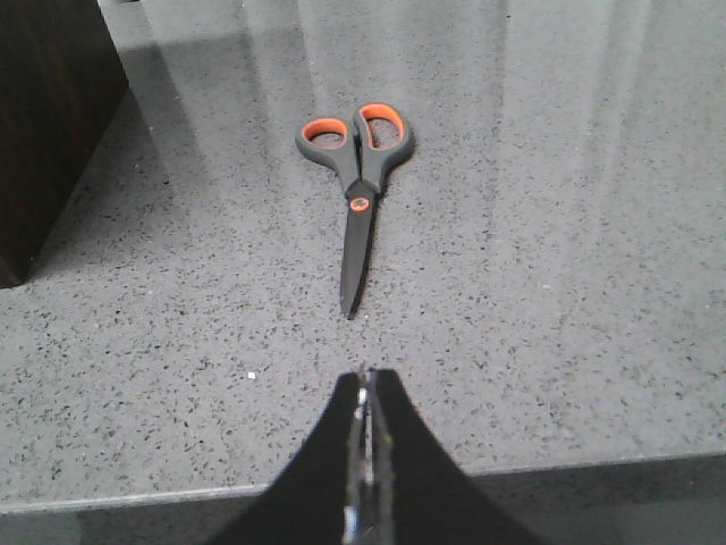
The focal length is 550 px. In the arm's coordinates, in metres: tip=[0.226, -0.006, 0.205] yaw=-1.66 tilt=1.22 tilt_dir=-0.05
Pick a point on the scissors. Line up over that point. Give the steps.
Scissors: at (361, 164)
Where the gripper would land: below the image
Offset right in the image ≈ -0.011 m
Offset up in the image ≈ 0.243 m
Image right, in the arm's axes = (cos(yaw), sin(yaw)) = (cos(-1.66), sin(-1.66)) = (-0.089, -0.996)
Image up, in the arm's axes = (-sin(yaw), cos(yaw)) = (0.996, -0.089)
Move = offset right · image right + offset up · image up = -0.011 · (-0.089, -0.996) + 0.243 · (0.996, -0.089) = (0.243, -0.011) m
Goal = tip + move = (0.226, -0.006) + (0.243, -0.011) = (0.469, -0.017) m
Length of the move = √(0.243² + (-0.011)²) = 0.243 m
Lined up to begin with (within 0.02 m)? 0.243 ≥ 0.02, so no
